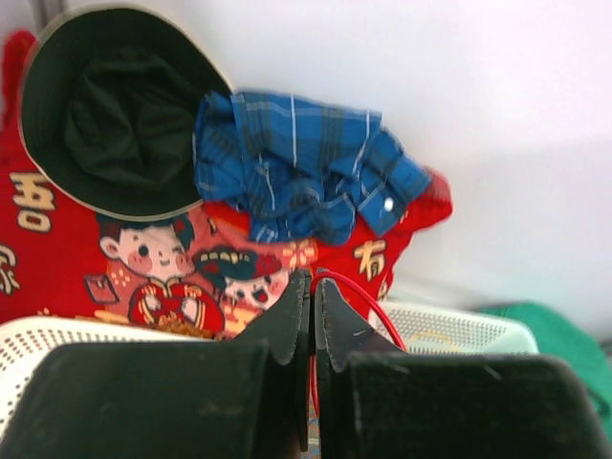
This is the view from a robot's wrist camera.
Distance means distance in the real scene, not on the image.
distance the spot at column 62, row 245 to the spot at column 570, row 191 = 74 cm
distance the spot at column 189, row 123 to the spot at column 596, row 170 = 59 cm
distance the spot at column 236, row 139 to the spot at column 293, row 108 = 9 cm
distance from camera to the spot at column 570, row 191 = 58 cm
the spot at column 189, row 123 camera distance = 52 cm
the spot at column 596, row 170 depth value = 54 cm
